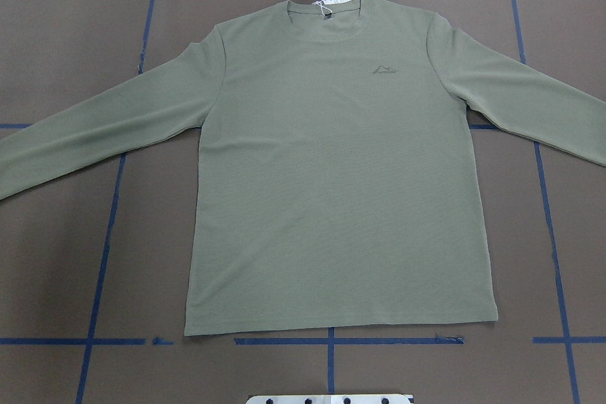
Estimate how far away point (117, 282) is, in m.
0.79
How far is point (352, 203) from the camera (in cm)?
84.2
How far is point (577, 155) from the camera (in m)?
0.88
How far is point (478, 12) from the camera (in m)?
1.00
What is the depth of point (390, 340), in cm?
76.0
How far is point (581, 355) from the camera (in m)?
0.76
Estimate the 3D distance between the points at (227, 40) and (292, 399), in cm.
70.3
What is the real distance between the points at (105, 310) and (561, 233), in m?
0.81
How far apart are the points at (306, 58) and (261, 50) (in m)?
0.10
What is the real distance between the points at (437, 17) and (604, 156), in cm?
43.9
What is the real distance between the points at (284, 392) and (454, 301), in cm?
31.8
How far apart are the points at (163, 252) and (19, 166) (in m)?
0.34
